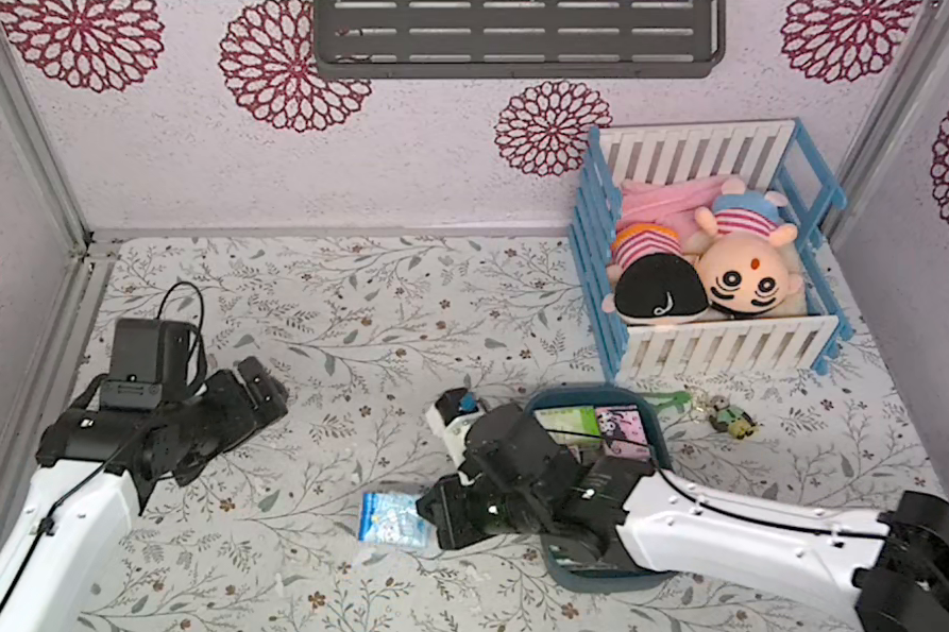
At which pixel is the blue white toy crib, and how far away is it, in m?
(617, 153), 1.098 m
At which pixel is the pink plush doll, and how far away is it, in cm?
(654, 282), 103.0 cm
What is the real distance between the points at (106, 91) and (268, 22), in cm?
25.6
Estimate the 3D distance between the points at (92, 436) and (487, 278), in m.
0.725
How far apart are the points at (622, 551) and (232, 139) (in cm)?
81.7
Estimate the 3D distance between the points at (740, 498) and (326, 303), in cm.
71.3
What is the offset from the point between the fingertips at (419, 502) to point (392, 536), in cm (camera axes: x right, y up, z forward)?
-2.8, -3.5, -0.6
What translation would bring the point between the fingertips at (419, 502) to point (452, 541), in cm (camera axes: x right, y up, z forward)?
3.0, -0.9, -10.9
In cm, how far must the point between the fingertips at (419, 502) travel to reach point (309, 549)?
16.4
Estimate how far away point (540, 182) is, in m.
1.234
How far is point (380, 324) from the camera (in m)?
1.135
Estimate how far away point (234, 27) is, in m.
1.016
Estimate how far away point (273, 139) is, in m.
1.155
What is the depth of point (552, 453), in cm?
66.7
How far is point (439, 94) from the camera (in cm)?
110.4
